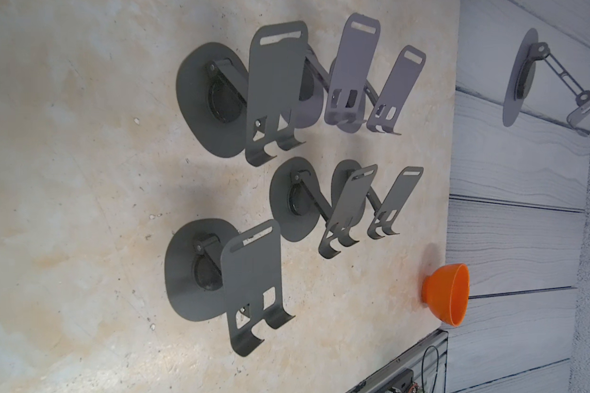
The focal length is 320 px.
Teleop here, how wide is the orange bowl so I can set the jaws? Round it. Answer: Maybe 9 centimetres.
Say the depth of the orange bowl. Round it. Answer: Close to 57 centimetres.
